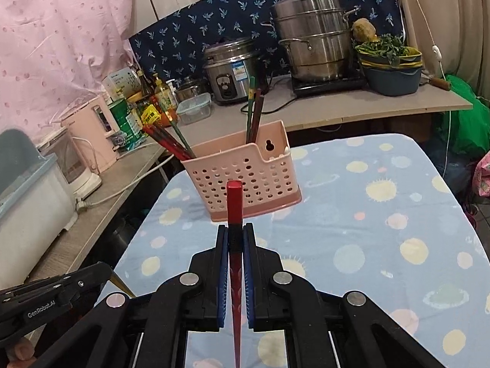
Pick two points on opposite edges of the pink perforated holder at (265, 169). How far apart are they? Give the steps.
True size ≈ 17.8 cm
Edges: (196, 188), (292, 161)
Size in the image = sqrt((292 - 196)^2 + (188 - 161)^2) = 100 px
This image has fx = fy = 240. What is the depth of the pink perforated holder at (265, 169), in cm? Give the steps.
Depth = focal length * true size / size in the image = 240 * 17.8 / 100 = 42.7 cm
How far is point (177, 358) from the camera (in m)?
0.05
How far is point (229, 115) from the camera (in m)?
0.87
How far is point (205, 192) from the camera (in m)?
0.44
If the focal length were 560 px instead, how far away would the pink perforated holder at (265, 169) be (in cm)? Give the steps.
Depth = focal length * true size / size in the image = 560 * 17.8 / 100 = 99.7 cm
